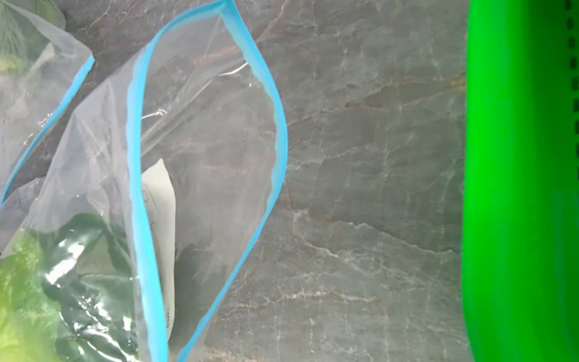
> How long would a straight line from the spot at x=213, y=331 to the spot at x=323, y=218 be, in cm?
10.8
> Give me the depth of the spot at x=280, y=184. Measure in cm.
26.6
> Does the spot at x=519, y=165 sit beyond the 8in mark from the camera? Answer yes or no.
No
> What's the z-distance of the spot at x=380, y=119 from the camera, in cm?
25.7
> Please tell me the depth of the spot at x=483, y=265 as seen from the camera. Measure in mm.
114
